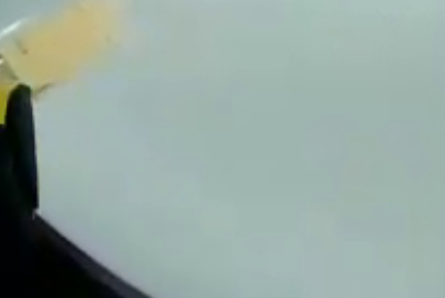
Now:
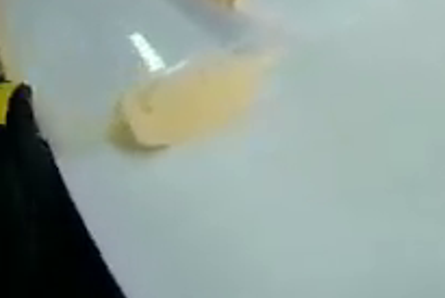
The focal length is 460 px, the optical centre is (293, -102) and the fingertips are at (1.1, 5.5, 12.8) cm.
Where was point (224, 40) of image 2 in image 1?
out of view
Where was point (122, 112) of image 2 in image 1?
[1, 57]
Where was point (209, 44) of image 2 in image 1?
out of view
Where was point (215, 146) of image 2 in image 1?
[93, 74]
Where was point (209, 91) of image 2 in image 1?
[74, 35]
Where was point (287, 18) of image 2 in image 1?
out of view
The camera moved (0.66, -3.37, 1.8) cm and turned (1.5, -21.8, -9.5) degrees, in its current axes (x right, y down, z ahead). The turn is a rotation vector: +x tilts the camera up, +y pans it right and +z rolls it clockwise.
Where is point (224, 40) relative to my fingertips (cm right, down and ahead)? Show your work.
Same point in image 1: out of view, so can't triangulate
Depth ≈ 25.6 cm
Right of the camera ≈ -4.0 cm
Down from the camera ≈ 8.2 cm
From the fingertips = (right, down, depth) - fingertips = (-4.0, 8.2, 25.6) - (1.1, 5.5, 12.8) = (-5.1, 2.7, 12.8) cm
Is that point where the fingertips would close? no
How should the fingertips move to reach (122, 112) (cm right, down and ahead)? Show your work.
Same point in image 1: (1, 57)
Lens distortion: too large to triangulate
Depth ≈ 16.9 cm
Right of the camera ≈ -7.2 cm
Down from the camera ≈ 8.9 cm
From the fingertips = (right, down, depth) - fingertips = (-7.2, 8.9, 16.9) - (1.1, 5.5, 12.8) = (-8.3, 3.4, 4.1) cm
Is that point where the fingertips would close? no
